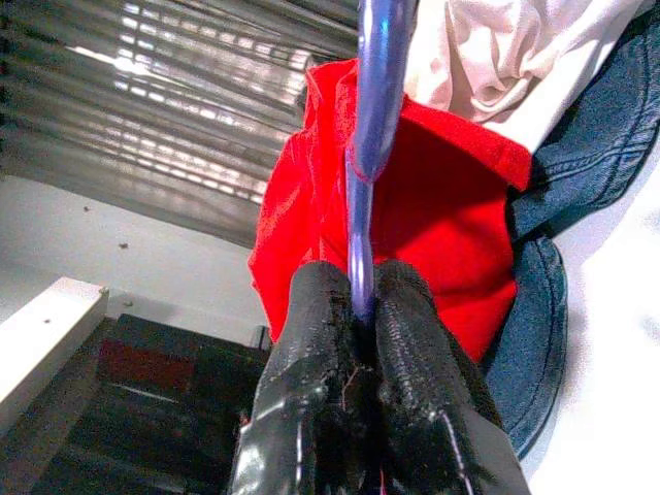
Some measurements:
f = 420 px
Input: How far apart, point to point, are the purple bar at (371, 135) and pixel (624, 407)?
Output: I get 15.9 cm.
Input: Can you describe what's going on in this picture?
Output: A black gripper reaches toward a shiny purple-blue bar in front of bright red fabric, with blue denim and cream cloth on a white surface to the right and slatted blinds and dark objects to the left.
Input: How far is pixel (624, 407) beyond pixel (387, 143) as seen from the camera?
Output: 9.1 cm, approximately.
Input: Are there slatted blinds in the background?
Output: Yes, slatted blinds are visible at the upper left.
Input: Does pixel (422, 360) fall at a range of less than 15 cm from the camera? (Y/N)
Output: Y
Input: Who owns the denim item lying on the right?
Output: The photo doesn't show who it belongs to, so I can't tell.
Input: Distance of the purple bar at (371, 135) from camera < 14 cm? (Y/N)
Output: Y
